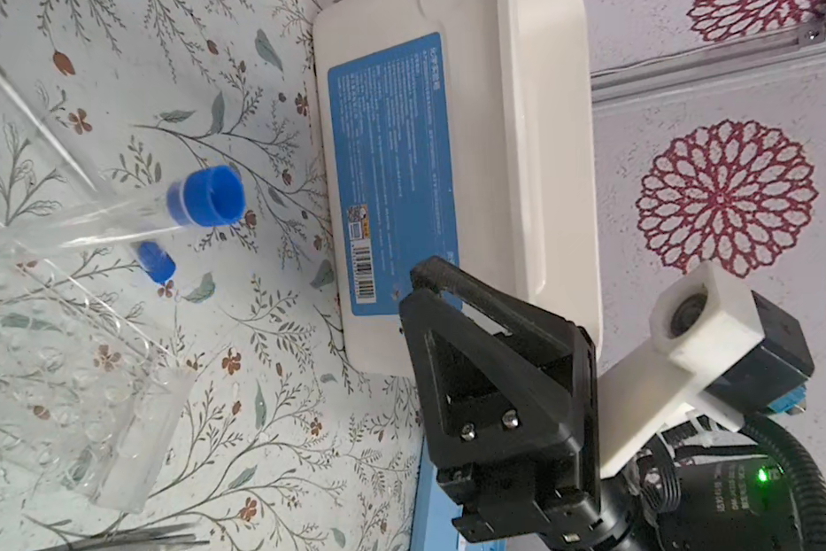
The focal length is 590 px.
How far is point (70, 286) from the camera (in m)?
0.302
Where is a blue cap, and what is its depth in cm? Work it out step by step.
Position in the image: (208, 194)
Opposite edges: (169, 202), (243, 192)
Span in the image = √((243 - 169)² + (202 - 192)²) = 75 px
True span ≈ 2.1 cm
Depth = focal length × true span / span in the image = 590 × 2.1 / 75 = 16.5 cm
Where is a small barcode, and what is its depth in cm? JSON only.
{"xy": [362, 245], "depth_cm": 47.2}
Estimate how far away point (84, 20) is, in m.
0.311
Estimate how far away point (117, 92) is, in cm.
32.7
